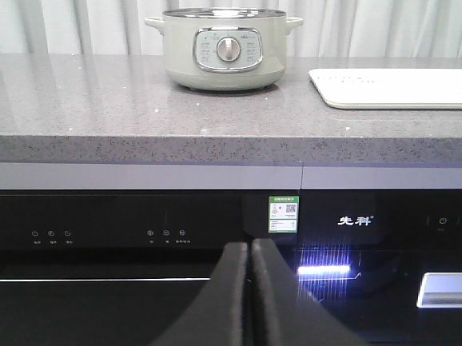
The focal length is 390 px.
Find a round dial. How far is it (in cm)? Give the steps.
Location: (228, 46)
Edges: (228, 37), (228, 61)
Span in the image = 61 - 37 = 24 px
Actual span ≈ 4.0 cm
Depth = focal length · actual span / span in the image = 390 · 4.0 / 24 = 65.0 cm
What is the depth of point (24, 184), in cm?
57.0
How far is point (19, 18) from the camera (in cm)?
108.6
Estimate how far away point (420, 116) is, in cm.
61.7
